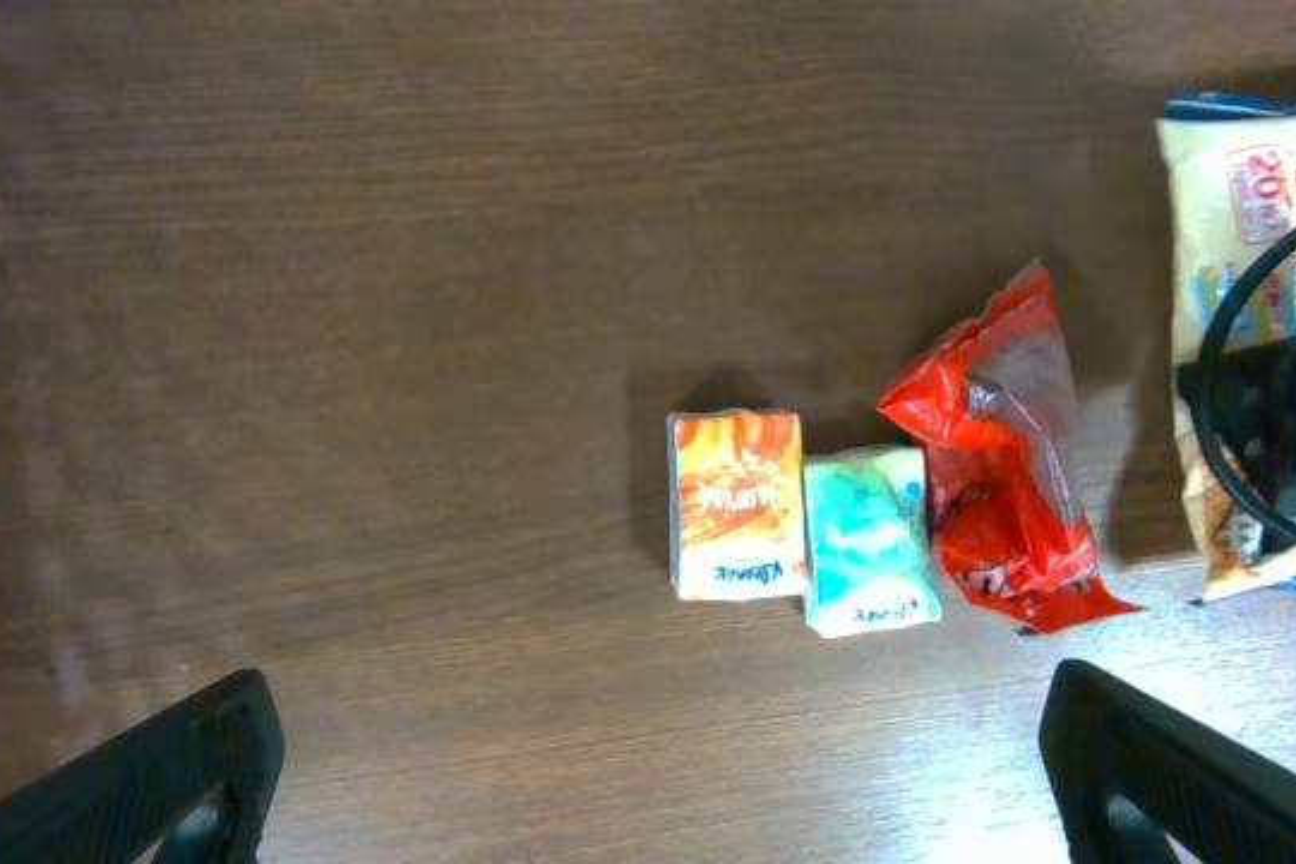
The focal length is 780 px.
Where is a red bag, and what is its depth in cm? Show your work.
Location: (982, 397)
Edge pixels: (960, 324), (1041, 631)
Size in pixels = √((1041 - 960)² + (631 - 324)²) = 318 px
Actual size ≈ 12.7 cm
Depth = focal length · actual size / size in pixels = 780 · 12.7 / 318 = 31.2 cm
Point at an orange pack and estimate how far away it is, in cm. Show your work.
Location: (738, 447)
Edge pixels: (735, 411), (741, 598)
Size in pixels = √((741 - 735)² + (598 - 411)²) = 187 px
Actual size ≈ 7.5 cm
Depth = focal length · actual size / size in pixels = 780 · 7.5 / 187 = 31.3 cm
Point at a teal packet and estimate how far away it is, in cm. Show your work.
Location: (865, 483)
Edge pixels: (855, 449), (875, 630)
Size in pixels = √((875 - 855)² + (630 - 449)²) = 182 px
Actual size ≈ 7.5 cm
Depth = focal length · actual size / size in pixels = 780 · 7.5 / 182 = 32.1 cm
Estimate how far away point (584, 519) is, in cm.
33.6
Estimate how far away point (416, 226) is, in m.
0.32
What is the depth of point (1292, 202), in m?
0.33
